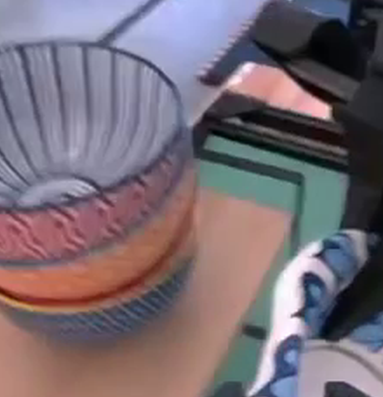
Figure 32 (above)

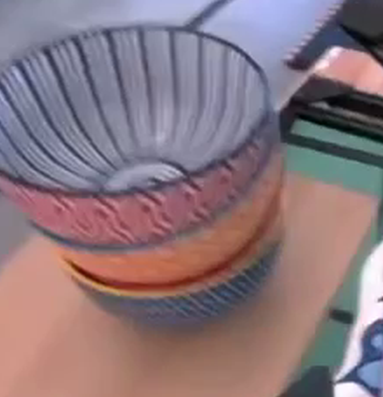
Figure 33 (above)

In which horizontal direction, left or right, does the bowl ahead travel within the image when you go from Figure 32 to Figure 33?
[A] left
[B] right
B

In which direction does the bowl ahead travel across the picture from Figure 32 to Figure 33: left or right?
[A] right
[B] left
A

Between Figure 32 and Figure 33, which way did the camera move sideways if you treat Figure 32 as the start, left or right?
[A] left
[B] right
A

